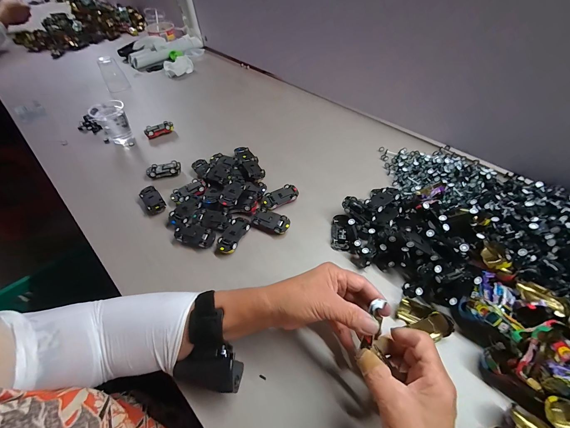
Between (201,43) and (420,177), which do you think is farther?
(201,43)

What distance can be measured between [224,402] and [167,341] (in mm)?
94

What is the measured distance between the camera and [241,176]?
1.569ft

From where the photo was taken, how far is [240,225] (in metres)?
0.409

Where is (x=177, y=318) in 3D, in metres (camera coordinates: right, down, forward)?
(-0.116, 0.113, 0.276)

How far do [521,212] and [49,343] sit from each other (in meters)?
0.576

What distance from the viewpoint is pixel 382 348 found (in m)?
0.275

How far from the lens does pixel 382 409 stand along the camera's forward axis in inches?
8.24

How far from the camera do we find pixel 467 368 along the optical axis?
302 mm

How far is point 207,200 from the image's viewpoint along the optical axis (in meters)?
0.441

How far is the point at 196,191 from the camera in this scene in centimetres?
46.1

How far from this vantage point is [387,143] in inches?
24.66

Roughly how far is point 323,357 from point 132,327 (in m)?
0.221

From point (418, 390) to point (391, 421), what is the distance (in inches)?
1.38

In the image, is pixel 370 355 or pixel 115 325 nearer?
pixel 370 355

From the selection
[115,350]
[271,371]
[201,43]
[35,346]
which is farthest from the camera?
[201,43]

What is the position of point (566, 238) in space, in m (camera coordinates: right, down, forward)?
(0.370, 0.033, 0.336)

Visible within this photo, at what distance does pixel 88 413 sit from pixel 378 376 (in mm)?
250

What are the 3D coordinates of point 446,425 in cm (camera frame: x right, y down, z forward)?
(12.6, 16.6, 20.0)

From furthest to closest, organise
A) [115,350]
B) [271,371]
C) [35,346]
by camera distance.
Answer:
[271,371], [115,350], [35,346]

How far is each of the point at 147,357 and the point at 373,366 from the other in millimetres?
235

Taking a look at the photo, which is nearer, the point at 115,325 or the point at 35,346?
the point at 35,346

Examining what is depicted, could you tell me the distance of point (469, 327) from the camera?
0.321m
